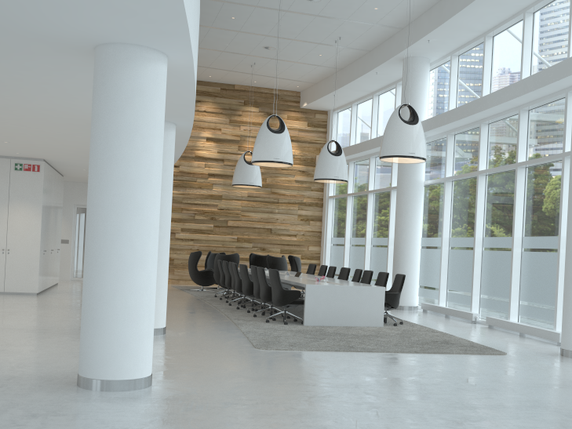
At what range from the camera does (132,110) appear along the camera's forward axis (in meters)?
6.35

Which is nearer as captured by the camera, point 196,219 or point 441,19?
point 441,19

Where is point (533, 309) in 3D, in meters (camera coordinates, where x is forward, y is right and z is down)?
(12.41, 4.52, 1.73)

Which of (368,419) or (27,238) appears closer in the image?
(368,419)

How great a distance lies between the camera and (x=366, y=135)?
21611mm

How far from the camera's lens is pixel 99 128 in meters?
6.38

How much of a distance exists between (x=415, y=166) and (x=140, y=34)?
11591mm

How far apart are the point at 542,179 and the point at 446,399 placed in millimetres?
7211

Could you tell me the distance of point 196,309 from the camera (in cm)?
1440

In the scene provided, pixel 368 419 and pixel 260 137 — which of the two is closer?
pixel 368 419

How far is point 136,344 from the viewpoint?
6.31 meters

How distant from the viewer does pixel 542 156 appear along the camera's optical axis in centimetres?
1252

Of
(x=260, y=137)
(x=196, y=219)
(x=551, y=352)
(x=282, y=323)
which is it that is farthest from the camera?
(x=196, y=219)

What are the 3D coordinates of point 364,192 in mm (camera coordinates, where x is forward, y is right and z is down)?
(21028, 2379, -661)

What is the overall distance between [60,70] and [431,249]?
1142 centimetres

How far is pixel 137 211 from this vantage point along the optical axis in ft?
20.8

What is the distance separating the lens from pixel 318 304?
12.2 meters

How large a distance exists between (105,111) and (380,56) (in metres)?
12.7

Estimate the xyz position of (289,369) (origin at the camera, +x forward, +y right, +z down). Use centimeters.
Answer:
(769, 4, 173)

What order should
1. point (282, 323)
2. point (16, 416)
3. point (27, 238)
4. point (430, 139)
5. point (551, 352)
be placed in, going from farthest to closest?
point (430, 139)
point (27, 238)
point (282, 323)
point (551, 352)
point (16, 416)

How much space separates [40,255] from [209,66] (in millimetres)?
8133

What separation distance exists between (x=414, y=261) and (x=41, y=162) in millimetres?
8947

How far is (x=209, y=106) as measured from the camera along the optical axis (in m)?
23.3
